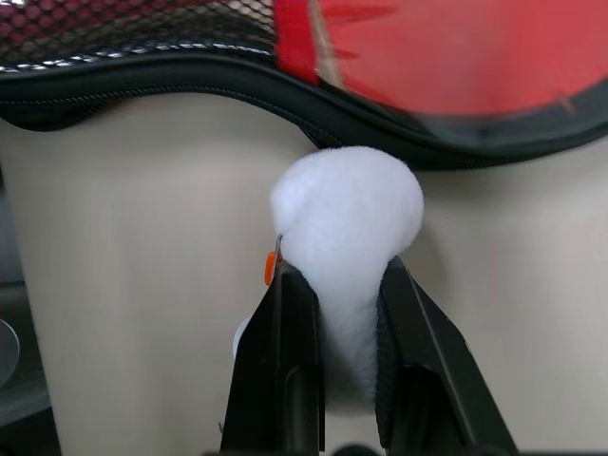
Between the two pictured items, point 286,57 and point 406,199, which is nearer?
point 406,199

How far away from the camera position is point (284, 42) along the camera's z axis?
11.1cm

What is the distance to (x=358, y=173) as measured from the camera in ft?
0.25

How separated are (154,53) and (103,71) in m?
0.02

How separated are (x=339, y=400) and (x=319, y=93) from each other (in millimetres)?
83

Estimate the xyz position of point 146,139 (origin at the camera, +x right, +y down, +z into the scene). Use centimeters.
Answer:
(-5.4, -3.2, 13.3)

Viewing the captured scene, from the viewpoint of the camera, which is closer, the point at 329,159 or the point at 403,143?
the point at 329,159

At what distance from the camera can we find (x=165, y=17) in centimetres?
11.2

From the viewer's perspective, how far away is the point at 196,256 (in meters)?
0.13

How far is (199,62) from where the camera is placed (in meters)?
0.11

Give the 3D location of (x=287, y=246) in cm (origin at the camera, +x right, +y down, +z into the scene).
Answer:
(-0.2, 0.4, 7.5)

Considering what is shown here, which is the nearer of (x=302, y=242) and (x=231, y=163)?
(x=302, y=242)

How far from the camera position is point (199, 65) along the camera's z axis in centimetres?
11.3

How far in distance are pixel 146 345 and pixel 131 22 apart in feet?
0.34

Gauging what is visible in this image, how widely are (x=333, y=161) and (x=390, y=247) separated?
0.81 inches

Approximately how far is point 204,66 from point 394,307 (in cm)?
9.1

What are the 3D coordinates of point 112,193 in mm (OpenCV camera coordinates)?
(-66, -12, 131)

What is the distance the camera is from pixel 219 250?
130 mm

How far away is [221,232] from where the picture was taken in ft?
0.43

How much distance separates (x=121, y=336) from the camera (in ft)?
0.41

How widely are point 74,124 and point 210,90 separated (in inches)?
2.16
